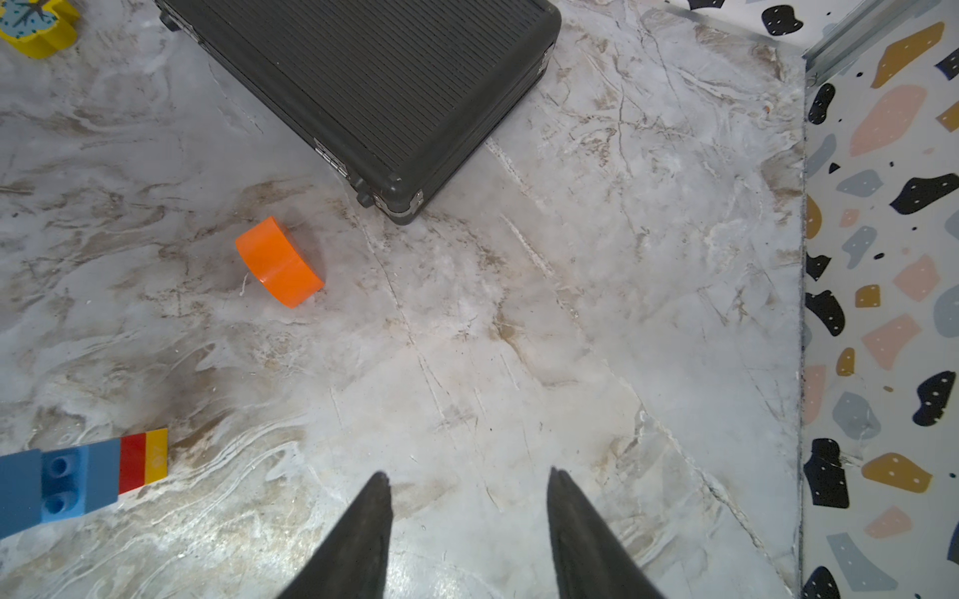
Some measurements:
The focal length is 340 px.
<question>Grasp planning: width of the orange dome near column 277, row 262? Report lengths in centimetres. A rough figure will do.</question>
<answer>3 cm</answer>
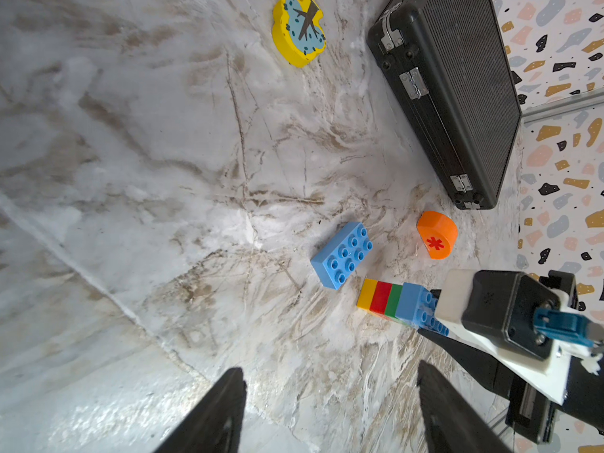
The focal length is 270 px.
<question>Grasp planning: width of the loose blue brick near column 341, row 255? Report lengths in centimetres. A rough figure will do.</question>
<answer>4 cm</answer>
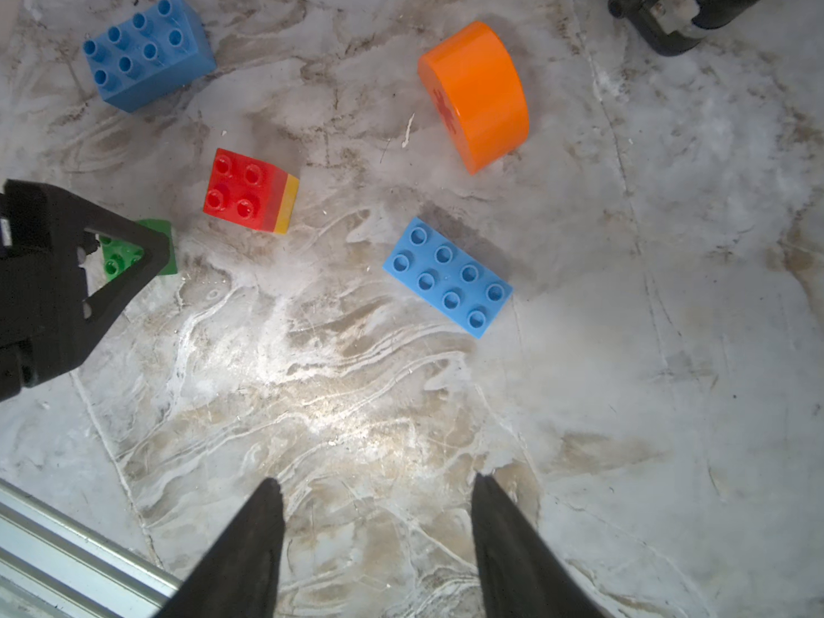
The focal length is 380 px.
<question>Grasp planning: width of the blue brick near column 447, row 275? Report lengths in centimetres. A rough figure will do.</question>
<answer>3 cm</answer>
